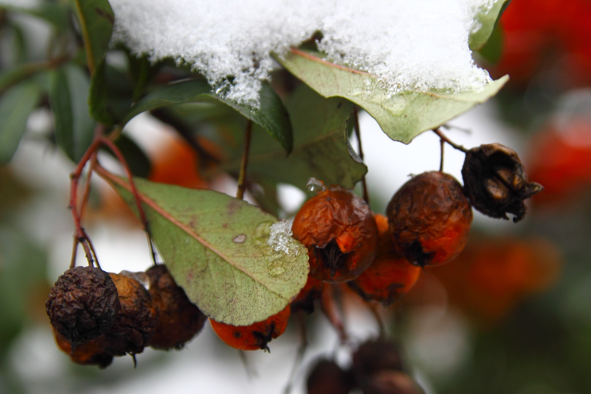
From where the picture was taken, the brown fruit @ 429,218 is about 0.064 meters away.
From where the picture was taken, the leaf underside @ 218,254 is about 0.065 meters away.
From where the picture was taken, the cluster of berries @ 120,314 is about 0.063 meters away.
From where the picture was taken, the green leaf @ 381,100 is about 0.060 meters away.
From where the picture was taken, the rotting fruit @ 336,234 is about 0.063 meters away.
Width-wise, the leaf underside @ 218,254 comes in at 0.010 meters.
